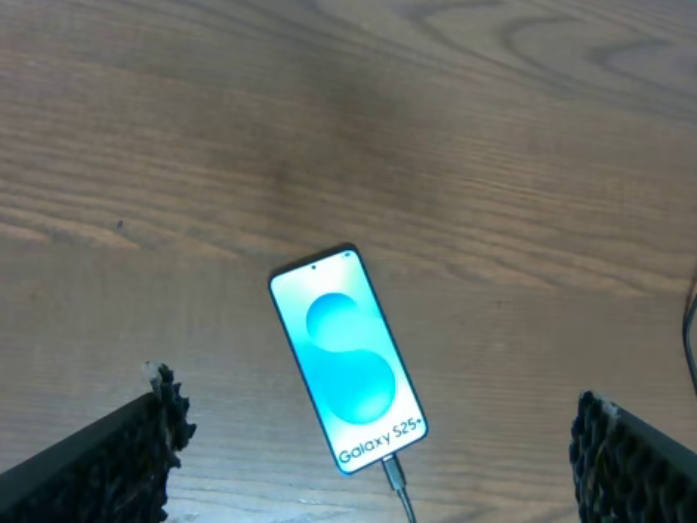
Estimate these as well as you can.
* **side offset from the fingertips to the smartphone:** left: 23 millimetres
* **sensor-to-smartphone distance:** 367 millimetres
